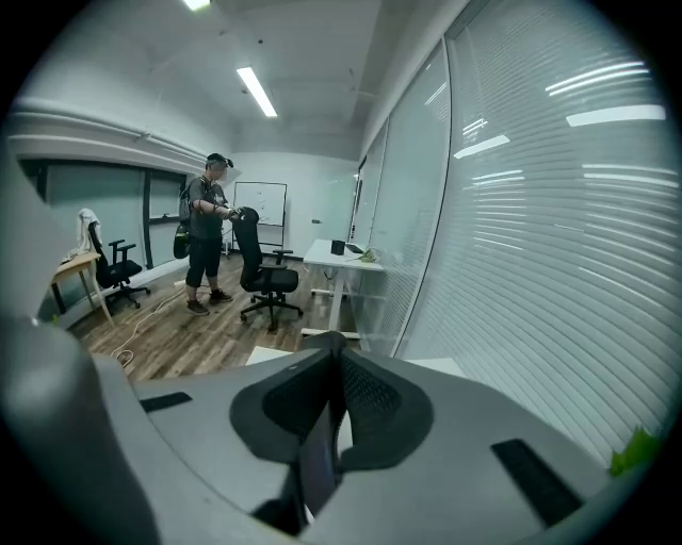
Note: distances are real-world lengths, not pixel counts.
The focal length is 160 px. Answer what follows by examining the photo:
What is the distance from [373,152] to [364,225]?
1.143 meters

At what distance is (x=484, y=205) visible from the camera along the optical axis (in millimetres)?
407

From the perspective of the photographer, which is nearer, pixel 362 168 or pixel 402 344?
pixel 402 344

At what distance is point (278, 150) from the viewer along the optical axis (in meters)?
3.329

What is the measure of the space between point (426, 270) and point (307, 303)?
1.775 m

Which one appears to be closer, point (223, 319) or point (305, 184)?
point (223, 319)

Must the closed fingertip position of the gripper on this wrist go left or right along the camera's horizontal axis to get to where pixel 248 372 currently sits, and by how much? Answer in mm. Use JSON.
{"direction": "left", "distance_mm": 39}

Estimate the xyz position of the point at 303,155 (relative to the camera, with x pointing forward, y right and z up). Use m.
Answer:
(3.411, -0.889, 2.787)

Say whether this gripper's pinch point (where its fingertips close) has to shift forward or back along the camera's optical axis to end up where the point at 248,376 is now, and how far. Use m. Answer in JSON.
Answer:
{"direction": "back", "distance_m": 0.043}

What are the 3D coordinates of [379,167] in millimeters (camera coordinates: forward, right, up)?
(1648, 463, 1179)

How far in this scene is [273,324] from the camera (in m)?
1.605

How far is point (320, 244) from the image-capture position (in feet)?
6.115

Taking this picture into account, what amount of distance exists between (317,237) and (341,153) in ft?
7.192

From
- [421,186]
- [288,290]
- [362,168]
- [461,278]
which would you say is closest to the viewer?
[461,278]

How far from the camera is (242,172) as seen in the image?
3390 mm

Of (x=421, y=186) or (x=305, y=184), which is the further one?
(x=305, y=184)

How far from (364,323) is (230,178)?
4.595 meters

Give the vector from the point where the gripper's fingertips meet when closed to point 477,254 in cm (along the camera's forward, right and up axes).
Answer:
(32.9, 46.2, 10.3)

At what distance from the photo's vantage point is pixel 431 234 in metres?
0.684

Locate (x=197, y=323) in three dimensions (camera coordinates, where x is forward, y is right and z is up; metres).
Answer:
(1.338, -1.503, -0.565)

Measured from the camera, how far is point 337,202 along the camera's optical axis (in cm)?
374.3

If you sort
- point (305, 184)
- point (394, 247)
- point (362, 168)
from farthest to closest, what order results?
point (305, 184), point (362, 168), point (394, 247)

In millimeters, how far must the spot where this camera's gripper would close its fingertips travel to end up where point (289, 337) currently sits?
1608

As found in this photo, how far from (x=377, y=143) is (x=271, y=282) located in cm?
224.6

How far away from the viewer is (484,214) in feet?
1.343

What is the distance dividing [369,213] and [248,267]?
1.525 metres

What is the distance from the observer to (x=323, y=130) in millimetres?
3262
